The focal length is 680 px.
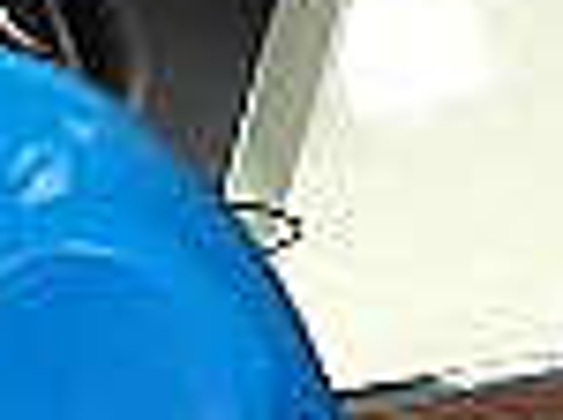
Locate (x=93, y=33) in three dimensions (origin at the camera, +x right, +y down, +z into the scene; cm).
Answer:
(-12.8, -12.1, 44.8)

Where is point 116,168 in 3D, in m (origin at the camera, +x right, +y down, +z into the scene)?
(-0.034, -0.009, 0.137)

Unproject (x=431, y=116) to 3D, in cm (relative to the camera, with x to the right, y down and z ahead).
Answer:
(16.0, -10.2, 75.5)

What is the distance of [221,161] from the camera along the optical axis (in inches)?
17.97

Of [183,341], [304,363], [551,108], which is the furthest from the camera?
[551,108]

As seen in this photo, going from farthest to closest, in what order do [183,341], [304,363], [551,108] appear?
[551,108]
[183,341]
[304,363]

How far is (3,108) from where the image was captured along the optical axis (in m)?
0.134

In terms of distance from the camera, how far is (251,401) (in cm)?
14.0

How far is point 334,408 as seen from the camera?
11.3 centimetres

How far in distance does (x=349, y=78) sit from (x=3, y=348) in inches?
24.94

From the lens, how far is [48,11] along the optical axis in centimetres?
42.4

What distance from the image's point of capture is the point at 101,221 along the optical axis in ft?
0.505

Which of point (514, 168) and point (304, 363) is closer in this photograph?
point (304, 363)

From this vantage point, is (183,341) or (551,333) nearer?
(183,341)

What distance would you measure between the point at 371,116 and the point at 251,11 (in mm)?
362

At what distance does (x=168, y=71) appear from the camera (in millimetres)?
448

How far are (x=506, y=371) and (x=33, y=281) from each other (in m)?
0.775

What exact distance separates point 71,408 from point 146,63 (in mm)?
327

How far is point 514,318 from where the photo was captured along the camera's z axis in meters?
0.822

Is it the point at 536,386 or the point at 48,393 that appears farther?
the point at 536,386

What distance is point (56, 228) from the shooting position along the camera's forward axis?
160mm

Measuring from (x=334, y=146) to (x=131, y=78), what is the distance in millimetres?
372

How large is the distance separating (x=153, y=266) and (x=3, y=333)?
0.050 metres
